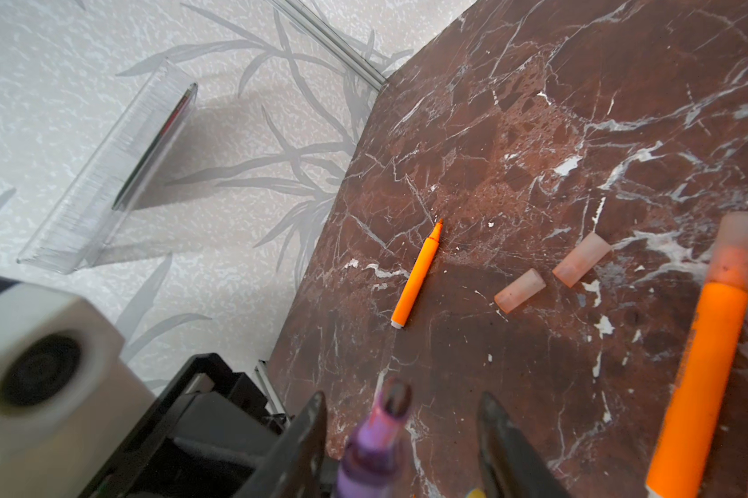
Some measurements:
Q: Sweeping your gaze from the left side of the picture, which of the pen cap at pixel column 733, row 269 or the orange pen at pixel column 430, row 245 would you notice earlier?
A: the orange pen
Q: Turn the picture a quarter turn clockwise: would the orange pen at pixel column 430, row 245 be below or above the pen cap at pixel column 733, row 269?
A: above
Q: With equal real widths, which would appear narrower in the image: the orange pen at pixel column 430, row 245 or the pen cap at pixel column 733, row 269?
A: the orange pen
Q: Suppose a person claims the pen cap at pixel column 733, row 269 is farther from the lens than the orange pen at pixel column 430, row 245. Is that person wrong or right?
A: wrong
